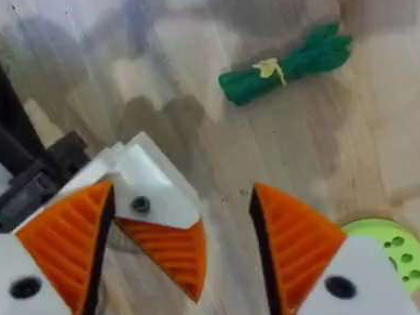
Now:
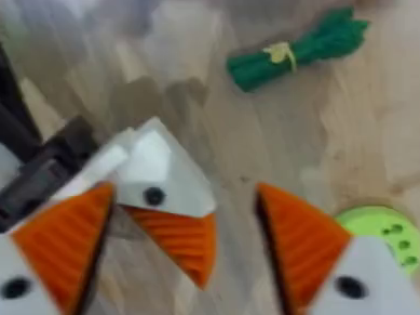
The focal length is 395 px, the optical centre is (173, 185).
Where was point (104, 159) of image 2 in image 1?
[83, 171]
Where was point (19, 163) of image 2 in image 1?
[11, 177]
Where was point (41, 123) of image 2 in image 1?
[46, 142]
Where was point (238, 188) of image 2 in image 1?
[237, 202]
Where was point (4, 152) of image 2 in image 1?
out of view
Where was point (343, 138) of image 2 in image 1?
[338, 150]
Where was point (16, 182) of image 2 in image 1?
[7, 193]
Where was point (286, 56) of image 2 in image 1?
[275, 71]
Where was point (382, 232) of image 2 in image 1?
[383, 244]
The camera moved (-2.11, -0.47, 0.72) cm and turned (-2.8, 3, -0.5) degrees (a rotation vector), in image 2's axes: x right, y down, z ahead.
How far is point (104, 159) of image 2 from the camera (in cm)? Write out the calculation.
Same point in image 1: (83, 171)
Lens distortion: small
Corrected for the turn = (83, 171) rotated by (2.8, -3, 0.5) degrees = (61, 150)
Parallax in x = 61 - 104 = -43 px
Pixels from centre = 61 - 173 = -112 px
Depth = (focal length * move right - pixels from centre * move ahead) / parallax = (395 * (-2.11) - (-112) * 0.72) / (-43) = (-833.45 - (-80.64)) / (-43) = -752.81 / (-43) = 17.5 cm
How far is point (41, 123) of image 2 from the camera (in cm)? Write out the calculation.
Same point in image 1: (46, 142)
Lens distortion: small
Corrected for the turn = (46, 142) rotated by (2.8, -3, 0.5) degrees = (22, 120)
Parallax in x = 22 - 41 = -19 px
Pixels from centre = 22 - 173 = -151 px
Depth = (focal length * move right - pixels from centre * move ahead) / parallax = (395 * (-2.11) - (-151) * 0.72) / (-19) = (-833.45 - (-108.72)) / (-19) = -724.73 / (-19) = 38.1 cm
